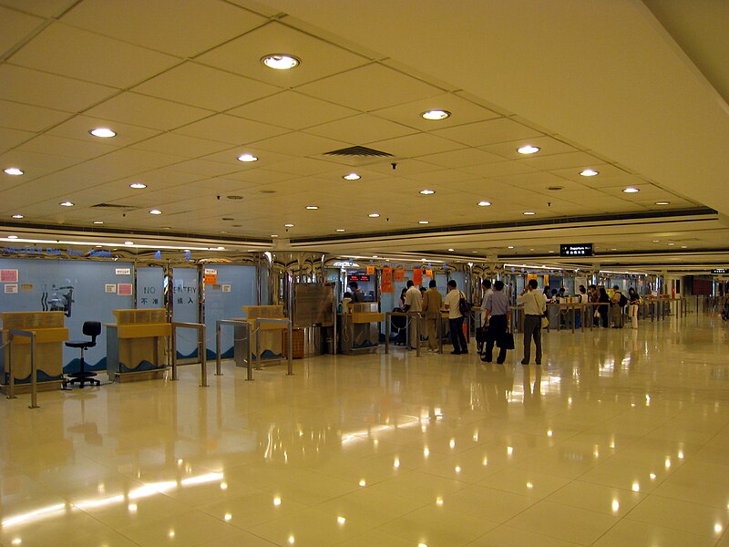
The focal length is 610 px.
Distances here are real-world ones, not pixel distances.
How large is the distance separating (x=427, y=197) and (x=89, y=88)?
4.94 m

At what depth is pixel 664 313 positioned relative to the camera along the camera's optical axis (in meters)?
31.5

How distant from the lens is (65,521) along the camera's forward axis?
3.87m

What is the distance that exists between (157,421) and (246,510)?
320cm

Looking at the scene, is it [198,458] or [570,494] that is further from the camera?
[198,458]

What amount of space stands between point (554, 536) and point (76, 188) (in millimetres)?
6146

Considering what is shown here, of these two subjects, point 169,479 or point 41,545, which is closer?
point 41,545

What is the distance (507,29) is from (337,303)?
13371 mm

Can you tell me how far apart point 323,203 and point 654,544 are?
6.02 meters

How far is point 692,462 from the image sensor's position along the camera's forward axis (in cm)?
502

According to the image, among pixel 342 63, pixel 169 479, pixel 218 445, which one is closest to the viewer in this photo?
pixel 342 63

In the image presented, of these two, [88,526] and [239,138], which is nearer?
[88,526]

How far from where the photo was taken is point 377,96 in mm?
3727

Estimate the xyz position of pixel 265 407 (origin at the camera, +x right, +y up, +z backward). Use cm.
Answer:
(-122, -166, -751)

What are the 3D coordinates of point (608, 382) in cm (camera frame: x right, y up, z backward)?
(366, -164, -914)

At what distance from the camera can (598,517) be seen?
3855mm

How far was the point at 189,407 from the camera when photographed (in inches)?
299

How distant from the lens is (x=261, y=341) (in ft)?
38.4

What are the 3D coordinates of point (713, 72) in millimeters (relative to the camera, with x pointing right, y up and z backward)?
(1659, 956, -2895)

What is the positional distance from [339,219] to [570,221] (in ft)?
12.5

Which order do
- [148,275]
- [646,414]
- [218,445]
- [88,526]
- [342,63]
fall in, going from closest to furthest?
[342,63], [88,526], [218,445], [646,414], [148,275]

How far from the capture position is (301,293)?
13.1 meters

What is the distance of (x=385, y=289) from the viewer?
1734 centimetres
